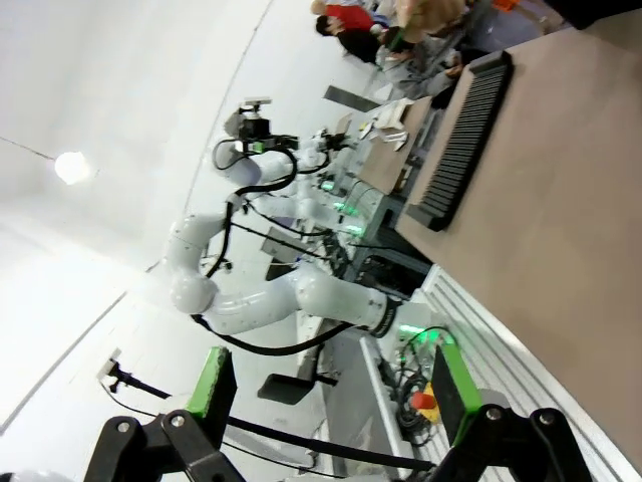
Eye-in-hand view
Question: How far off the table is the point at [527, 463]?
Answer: Its height is 30.0cm.

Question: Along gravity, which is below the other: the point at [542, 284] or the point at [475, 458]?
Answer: The point at [542, 284] is lower.

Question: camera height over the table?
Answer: It's 39.5cm up.

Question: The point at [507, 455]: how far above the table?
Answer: Its height is 30.7cm.

